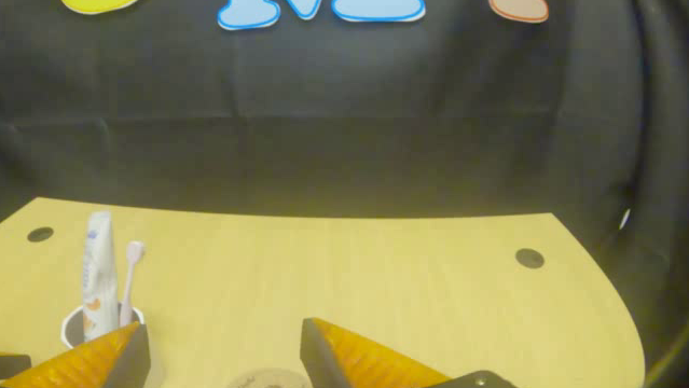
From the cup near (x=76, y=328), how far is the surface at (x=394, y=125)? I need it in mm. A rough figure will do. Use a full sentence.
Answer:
The distance from the cup near (x=76, y=328) to the surface at (x=394, y=125) is 616 millimeters.
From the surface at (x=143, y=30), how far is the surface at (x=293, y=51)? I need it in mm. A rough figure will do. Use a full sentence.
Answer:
The distance from the surface at (x=143, y=30) to the surface at (x=293, y=51) is 328 millimeters.
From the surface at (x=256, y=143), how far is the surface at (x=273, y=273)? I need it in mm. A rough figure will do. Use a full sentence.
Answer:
The distance from the surface at (x=256, y=143) to the surface at (x=273, y=273) is 314 millimeters.
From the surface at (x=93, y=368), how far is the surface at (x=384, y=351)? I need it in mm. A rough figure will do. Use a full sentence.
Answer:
The distance from the surface at (x=93, y=368) to the surface at (x=384, y=351) is 109 millimeters.
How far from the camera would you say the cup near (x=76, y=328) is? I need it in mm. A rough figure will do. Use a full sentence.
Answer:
The camera is separated from the cup near (x=76, y=328) by 226 millimeters.
